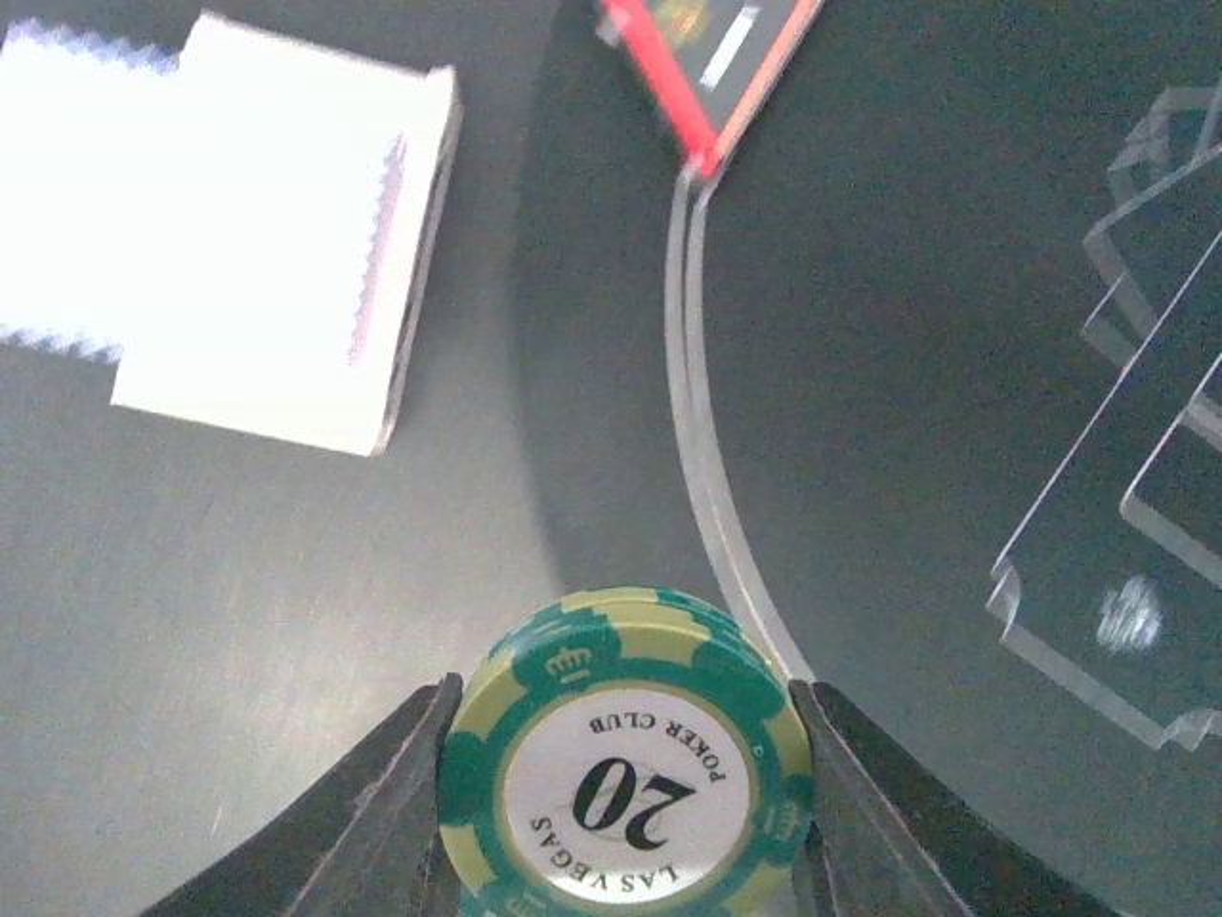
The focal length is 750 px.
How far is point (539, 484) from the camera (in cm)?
20.6
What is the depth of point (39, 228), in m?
0.195
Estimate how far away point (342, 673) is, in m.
0.207
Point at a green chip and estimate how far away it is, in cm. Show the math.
Position in the image: (625, 759)
Opposite edges: (443, 752), (808, 752)
Span in pixels = 808 − 443 = 365 px
Actual span ≈ 4.1 cm
Depth = focal length × actual span / span in pixels = 750 × 4.1 / 365 = 8.4 cm
